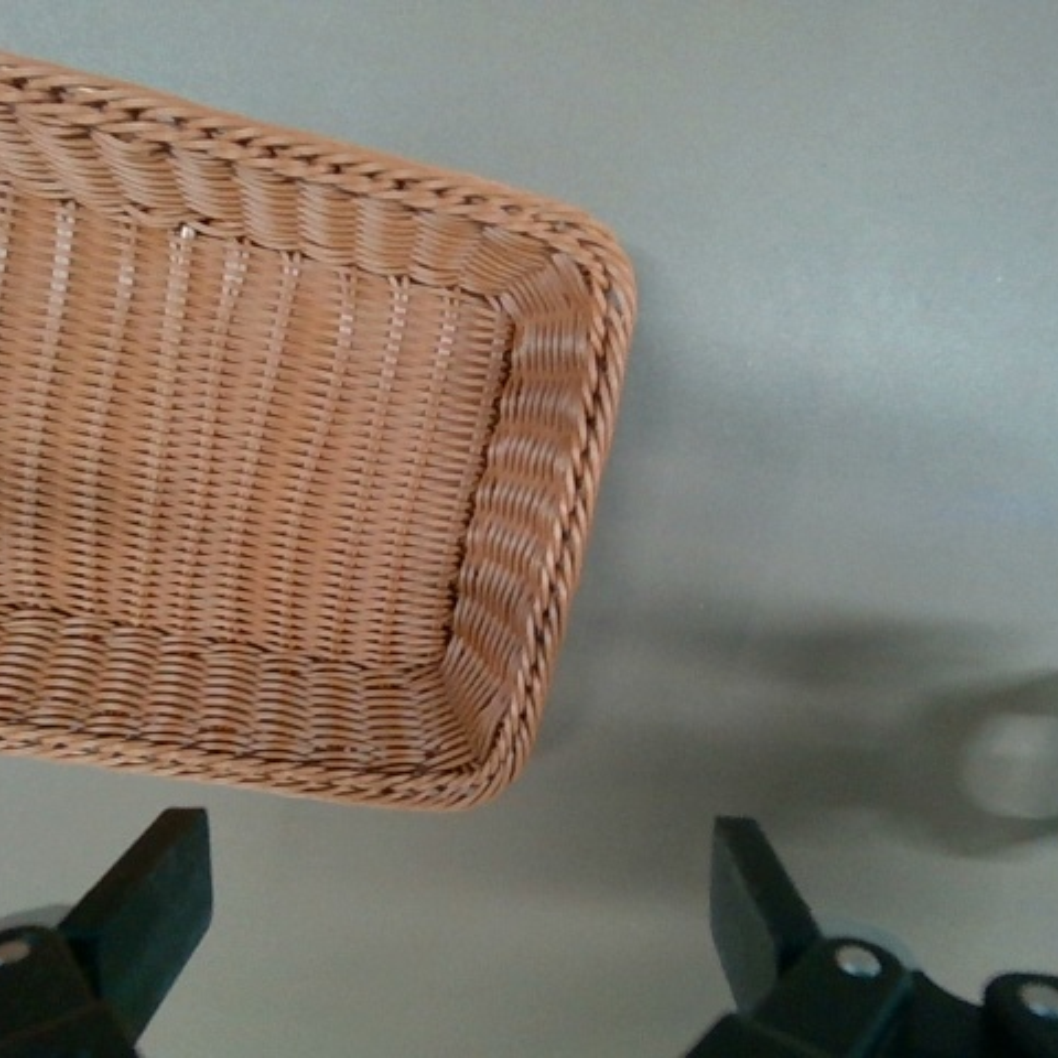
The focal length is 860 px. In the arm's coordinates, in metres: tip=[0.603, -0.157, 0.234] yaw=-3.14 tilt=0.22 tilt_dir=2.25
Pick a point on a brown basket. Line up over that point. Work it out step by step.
Brown basket: pixel (208, 417)
Spot straight below the gripper: (422, 549)
Error right in the picture ≈ -0.087 m
Error up in the picture ≈ 0.062 m
Picture right, in the arm's axes = (cos(yaw), sin(yaw)) = (cos(-3.14), sin(-3.14)) = (-1.000, -0.002)
Picture up, in the arm's axes = (-sin(yaw), cos(yaw)) = (0.002, -1.000)
Move = error right × picture right + error up × picture up = -0.087 × (-1.000, -0.002) + 0.062 × (0.002, -1.000) = (0.087, -0.062) m
New position = tip + move = (0.603, -0.157) + (0.087, -0.062) = (0.690, -0.219) m
Distance to move = √(0.087² + (-0.062)²) = 0.107 m
Lined up before the move (within 0.02 m)? 0.107 ≥ 0.02, so no
